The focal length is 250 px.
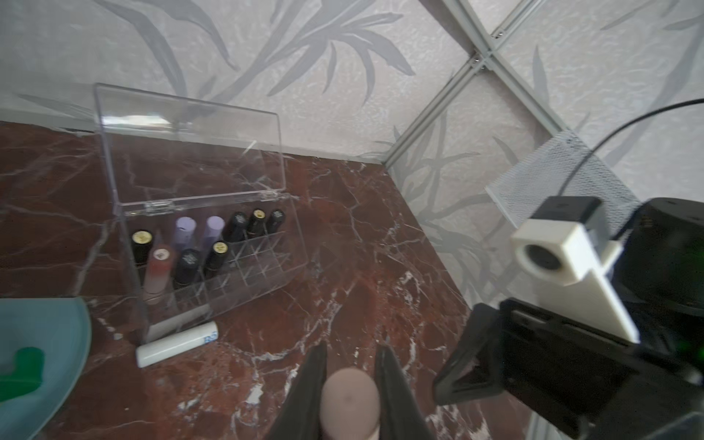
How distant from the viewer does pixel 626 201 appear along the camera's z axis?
0.45 metres

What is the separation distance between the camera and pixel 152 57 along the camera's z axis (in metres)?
0.33

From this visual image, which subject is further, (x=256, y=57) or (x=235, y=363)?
(x=256, y=57)

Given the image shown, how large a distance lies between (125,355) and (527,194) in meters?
0.69

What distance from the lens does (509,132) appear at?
62.9 cm

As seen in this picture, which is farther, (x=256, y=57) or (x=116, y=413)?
(x=256, y=57)

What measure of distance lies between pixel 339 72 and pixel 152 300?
0.47 metres

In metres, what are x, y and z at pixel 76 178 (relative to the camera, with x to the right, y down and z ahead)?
(-0.324, -0.045, 0.290)

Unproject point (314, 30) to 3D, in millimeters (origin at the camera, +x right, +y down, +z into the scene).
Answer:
(-61, -294, 411)

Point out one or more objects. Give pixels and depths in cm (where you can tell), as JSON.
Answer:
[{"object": "clear organizer", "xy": [263, 284]}, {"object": "white lipstick", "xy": [177, 344], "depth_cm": 25.1}]

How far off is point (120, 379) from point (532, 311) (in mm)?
364

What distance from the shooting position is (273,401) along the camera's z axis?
28.8cm

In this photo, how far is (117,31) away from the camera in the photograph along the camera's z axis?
297 mm

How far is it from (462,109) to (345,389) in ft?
2.54

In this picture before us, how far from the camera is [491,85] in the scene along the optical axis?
2.106 ft

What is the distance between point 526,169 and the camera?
1.704ft

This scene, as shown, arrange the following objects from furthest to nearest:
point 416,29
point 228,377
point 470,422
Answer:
point 416,29, point 470,422, point 228,377

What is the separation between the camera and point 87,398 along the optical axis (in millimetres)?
210
